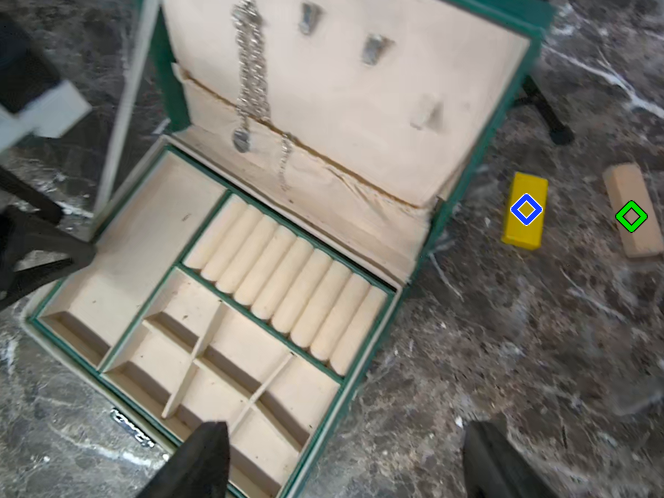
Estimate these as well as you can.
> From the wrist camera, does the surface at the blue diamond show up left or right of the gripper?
Right
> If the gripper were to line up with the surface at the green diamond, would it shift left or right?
Right
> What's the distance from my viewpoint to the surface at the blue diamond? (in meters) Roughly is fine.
Around 0.32 metres
